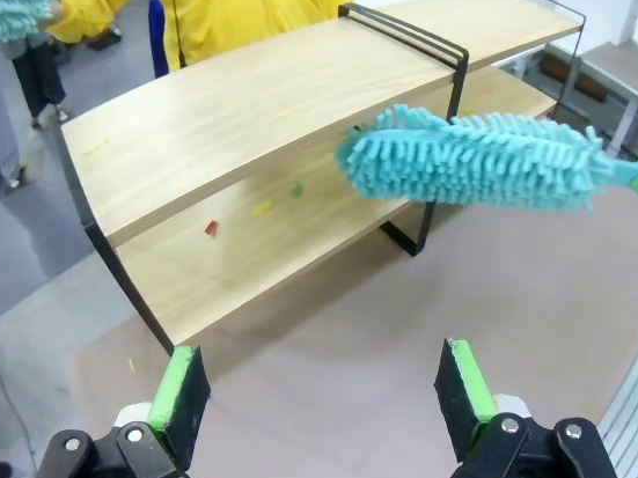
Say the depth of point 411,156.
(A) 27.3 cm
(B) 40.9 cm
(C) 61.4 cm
B
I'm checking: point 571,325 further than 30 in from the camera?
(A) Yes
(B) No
B
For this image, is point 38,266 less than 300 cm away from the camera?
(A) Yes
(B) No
A
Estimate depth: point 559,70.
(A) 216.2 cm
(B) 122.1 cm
A
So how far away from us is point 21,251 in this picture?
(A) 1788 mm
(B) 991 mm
A
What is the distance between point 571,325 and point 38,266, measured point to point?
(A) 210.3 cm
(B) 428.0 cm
A
